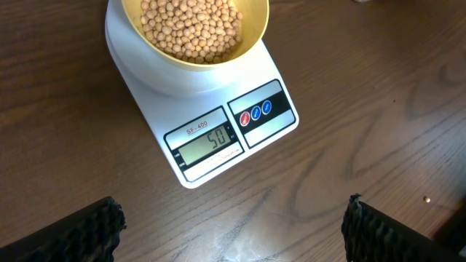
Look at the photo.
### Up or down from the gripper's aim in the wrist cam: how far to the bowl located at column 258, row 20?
6.8 cm up.

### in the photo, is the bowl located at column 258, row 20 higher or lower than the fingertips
Higher.

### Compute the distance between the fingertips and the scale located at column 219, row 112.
About 15.9 cm.

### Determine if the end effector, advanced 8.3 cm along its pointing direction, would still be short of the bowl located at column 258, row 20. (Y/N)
Y.

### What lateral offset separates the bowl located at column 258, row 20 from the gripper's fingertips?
2.1 cm right.

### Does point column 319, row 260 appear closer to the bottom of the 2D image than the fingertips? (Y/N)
Y.

